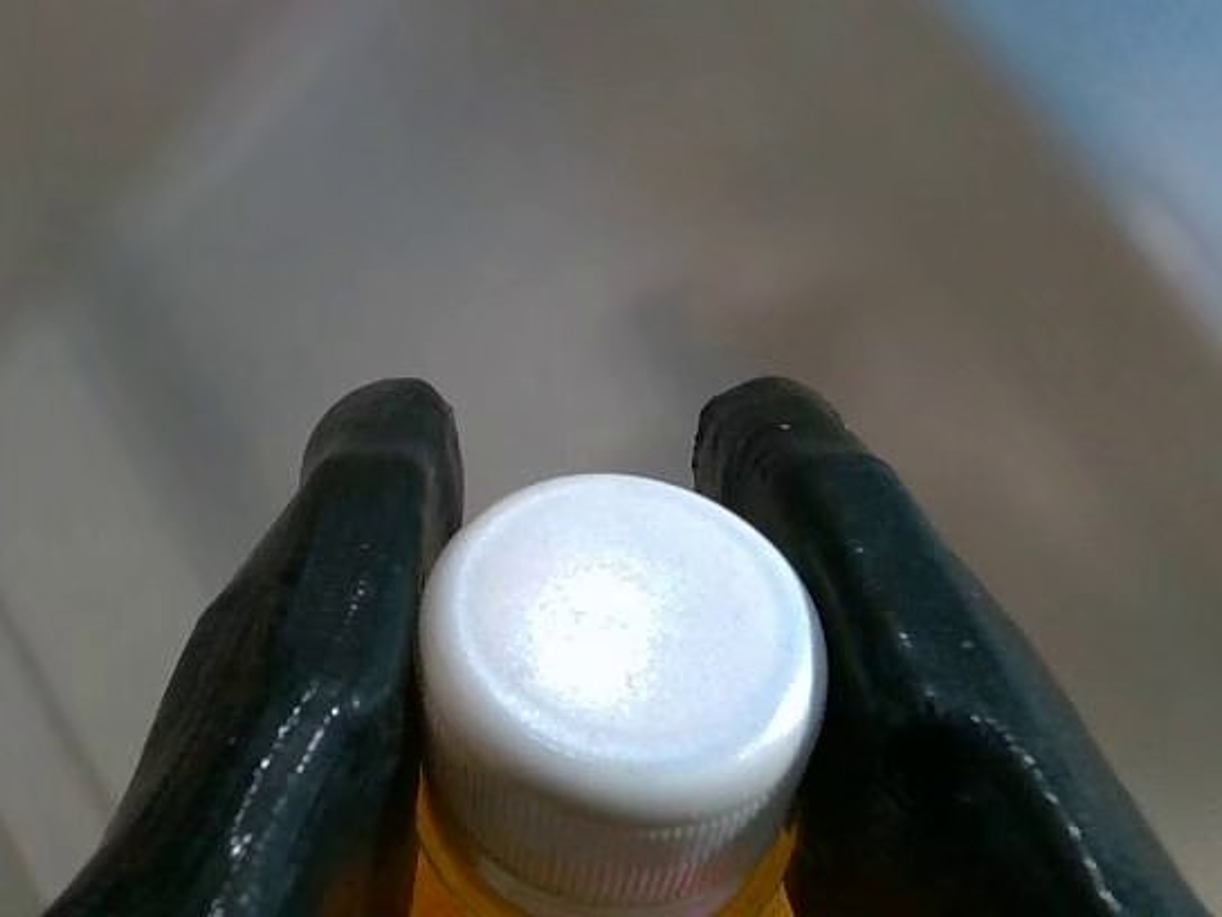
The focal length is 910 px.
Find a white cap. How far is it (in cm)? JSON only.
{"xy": [621, 641], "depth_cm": 6.1}
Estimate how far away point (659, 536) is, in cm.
6.6
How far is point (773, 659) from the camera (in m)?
0.060
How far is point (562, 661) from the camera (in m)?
0.060
